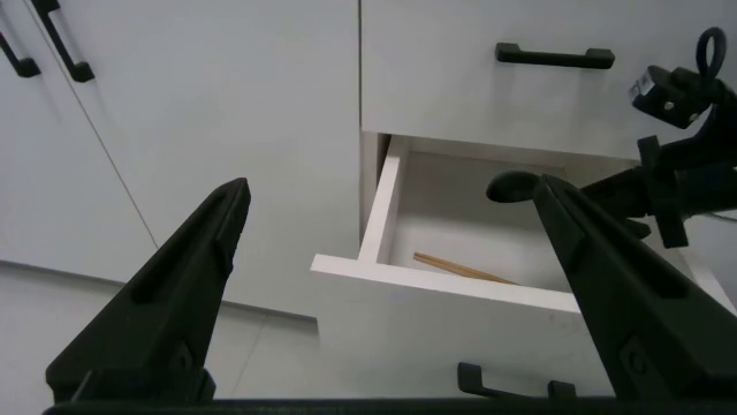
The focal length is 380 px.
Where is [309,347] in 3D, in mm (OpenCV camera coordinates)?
(-114, 267, 761)

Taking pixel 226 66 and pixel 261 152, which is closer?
pixel 226 66

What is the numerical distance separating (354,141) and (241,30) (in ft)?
0.552

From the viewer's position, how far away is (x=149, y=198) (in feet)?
1.932

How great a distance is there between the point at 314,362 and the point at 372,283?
52.3 centimetres

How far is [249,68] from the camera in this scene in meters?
0.419

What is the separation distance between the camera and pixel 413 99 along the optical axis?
1.340 ft

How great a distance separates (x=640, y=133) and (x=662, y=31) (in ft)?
0.328

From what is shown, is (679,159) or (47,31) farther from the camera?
(47,31)

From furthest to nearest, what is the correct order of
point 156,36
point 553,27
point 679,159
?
point 156,36 → point 553,27 → point 679,159

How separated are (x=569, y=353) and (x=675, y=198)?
0.143 m

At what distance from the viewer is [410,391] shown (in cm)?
39.3

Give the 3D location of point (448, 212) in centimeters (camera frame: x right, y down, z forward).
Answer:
(12.9, -0.4, 58.7)

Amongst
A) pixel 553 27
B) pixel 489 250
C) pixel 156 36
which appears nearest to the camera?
pixel 553 27

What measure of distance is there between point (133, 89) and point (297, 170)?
224mm

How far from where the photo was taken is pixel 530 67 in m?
0.366

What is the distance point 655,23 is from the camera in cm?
32.5

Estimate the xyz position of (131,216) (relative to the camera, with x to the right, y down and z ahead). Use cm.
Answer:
(-38.9, 0.1, 62.5)

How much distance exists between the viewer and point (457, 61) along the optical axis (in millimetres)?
375

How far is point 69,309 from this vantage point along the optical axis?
851mm

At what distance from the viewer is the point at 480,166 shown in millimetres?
664

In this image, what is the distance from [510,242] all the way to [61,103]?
0.649 meters

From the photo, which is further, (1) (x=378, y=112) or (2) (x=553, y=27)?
(1) (x=378, y=112)
